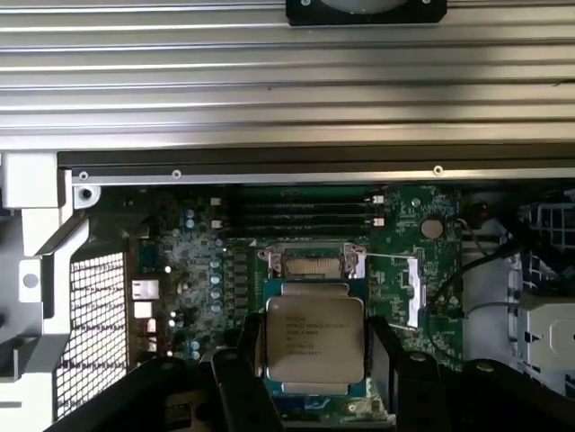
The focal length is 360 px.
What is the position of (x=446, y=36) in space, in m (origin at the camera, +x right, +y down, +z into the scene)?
(0.162, -0.187, 0.357)

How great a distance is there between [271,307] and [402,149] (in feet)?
0.35

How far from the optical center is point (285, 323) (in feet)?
0.48

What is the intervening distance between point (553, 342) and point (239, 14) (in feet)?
1.31

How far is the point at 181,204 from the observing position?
1.111ft

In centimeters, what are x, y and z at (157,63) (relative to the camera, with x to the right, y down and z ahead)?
(-13.2, -16.0, 35.8)

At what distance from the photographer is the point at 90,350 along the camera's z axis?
246 mm

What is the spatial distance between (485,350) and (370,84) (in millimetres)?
293

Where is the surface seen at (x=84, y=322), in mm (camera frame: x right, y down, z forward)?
(-139, 70, 240)

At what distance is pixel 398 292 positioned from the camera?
33.8cm

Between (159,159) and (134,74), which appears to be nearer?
(159,159)

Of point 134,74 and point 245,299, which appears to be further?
point 134,74

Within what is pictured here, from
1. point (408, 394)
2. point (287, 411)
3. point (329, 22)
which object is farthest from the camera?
point (329, 22)

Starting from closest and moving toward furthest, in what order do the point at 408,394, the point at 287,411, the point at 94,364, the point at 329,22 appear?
the point at 408,394, the point at 94,364, the point at 287,411, the point at 329,22

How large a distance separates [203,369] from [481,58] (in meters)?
0.40

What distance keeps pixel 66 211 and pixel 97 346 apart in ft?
0.39

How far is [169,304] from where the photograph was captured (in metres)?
0.34

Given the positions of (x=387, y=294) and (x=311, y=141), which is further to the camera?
(x=311, y=141)

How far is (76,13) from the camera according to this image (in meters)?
0.36

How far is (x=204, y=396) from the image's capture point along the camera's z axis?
9.8cm

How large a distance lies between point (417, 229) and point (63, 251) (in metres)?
0.29

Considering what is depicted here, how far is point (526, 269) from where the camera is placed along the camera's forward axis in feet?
1.08

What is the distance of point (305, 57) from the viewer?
0.36 metres
